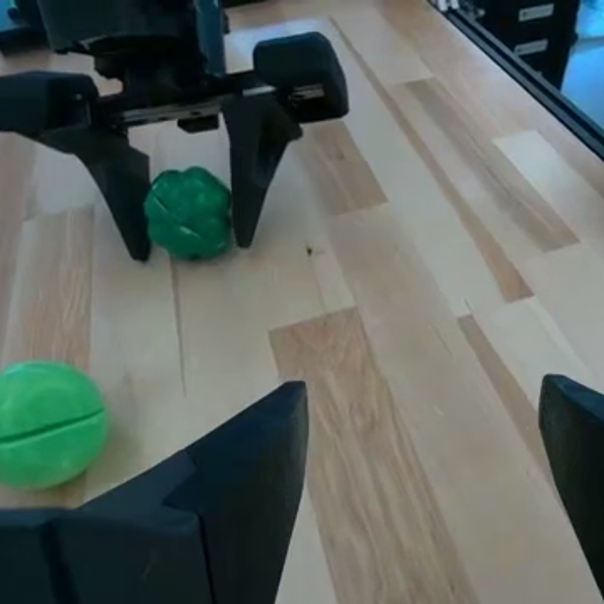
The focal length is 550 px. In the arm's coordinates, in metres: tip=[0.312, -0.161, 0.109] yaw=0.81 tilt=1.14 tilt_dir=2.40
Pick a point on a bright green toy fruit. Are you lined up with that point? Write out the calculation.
Bright green toy fruit: at (36, 418)
Going straight down, the gripper lands at: (411, 596)
Offset right in the picture ≈ -0.138 m
Offset up in the picture ≈ 0.049 m
Picture right, in the arm's axes = (cos(yaw), sin(yaw)) = (cos(0.81), sin(0.81)) = (0.689, 0.724)
Picture up, in the arm's axes = (-sin(yaw), cos(yaw)) = (-0.724, 0.689)
Move = offset right × picture right + offset up × picture up = -0.138 × (0.689, 0.724) + 0.049 × (-0.724, 0.689) = (-0.131, -0.066) m
Goal = tip + move = (0.312, -0.161) + (-0.131, -0.066) = (0.181, -0.227) m
Distance to move = √((-0.131)² + (-0.066)²) = 0.147 m
Lined up (within 0.02 m)? 0.147 ≥ 0.02, so no
